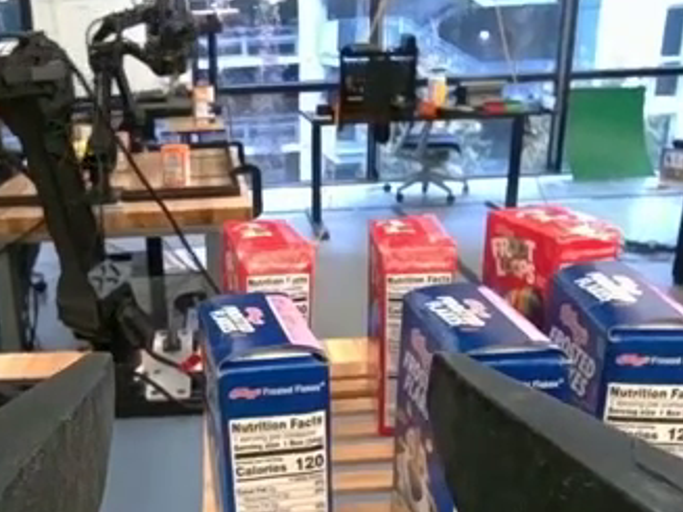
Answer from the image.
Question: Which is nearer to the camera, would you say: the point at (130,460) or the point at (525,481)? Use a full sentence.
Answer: The point at (130,460) and the point at (525,481) differ in depth, and the closer of them is the point at (525,481).

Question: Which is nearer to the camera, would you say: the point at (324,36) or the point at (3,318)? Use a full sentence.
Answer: The point at (324,36) and the point at (3,318) differ in depth, and the closer of them is the point at (3,318).

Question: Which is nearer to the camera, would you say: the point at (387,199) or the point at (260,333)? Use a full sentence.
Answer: The point at (387,199) and the point at (260,333) differ in depth, and the closer of them is the point at (260,333).

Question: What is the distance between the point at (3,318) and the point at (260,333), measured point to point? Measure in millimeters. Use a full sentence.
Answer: Taking depth into account, the point at (3,318) and the point at (260,333) are 1707 mm apart.

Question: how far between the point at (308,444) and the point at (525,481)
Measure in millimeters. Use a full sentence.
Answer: The direct distance between the point at (308,444) and the point at (525,481) works out to 179 mm.

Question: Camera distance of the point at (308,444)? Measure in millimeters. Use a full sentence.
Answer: The estimated depth of the point at (308,444) from the camera is 253 mm.

